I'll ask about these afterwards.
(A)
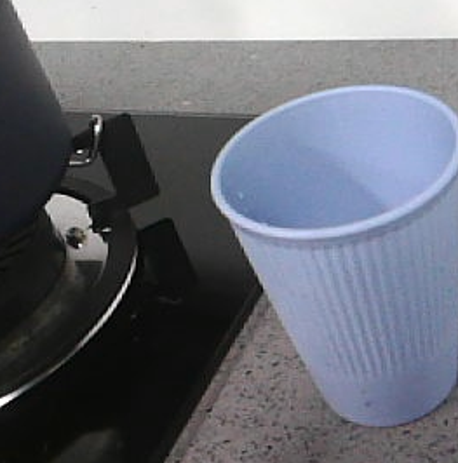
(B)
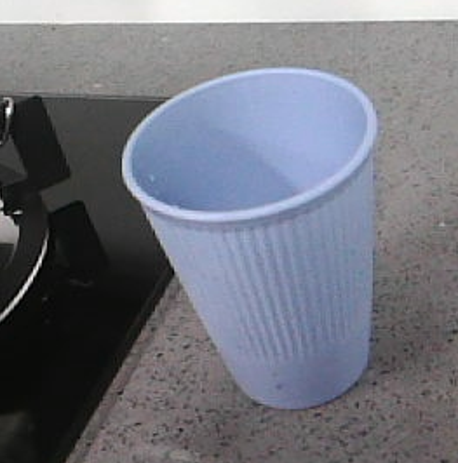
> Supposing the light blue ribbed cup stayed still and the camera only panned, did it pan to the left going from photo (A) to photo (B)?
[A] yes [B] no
B
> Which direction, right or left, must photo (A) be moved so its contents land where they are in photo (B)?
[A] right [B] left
B
